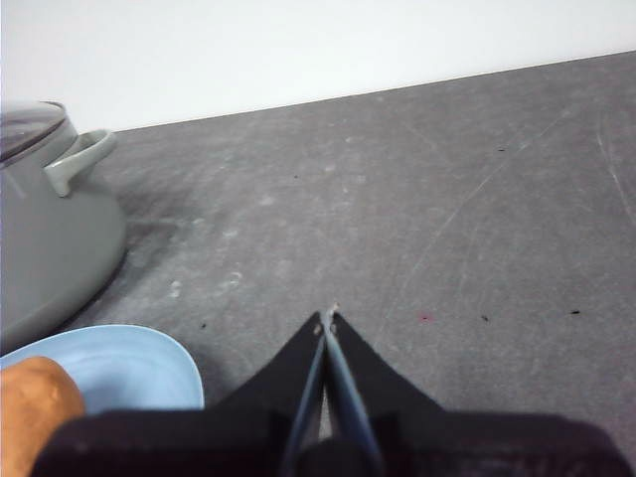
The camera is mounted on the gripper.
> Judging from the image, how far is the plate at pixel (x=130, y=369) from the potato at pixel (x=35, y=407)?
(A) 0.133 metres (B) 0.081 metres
(B) 0.081 metres
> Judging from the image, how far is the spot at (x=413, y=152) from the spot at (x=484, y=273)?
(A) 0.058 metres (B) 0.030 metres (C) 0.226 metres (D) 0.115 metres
(C) 0.226 metres
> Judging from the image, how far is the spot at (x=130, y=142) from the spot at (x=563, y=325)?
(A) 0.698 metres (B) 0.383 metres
(A) 0.698 metres
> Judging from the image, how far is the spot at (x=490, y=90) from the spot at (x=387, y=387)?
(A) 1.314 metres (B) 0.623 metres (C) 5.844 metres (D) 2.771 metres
(B) 0.623 metres
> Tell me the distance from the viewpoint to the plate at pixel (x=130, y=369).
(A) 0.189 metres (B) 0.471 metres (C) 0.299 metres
(C) 0.299 metres
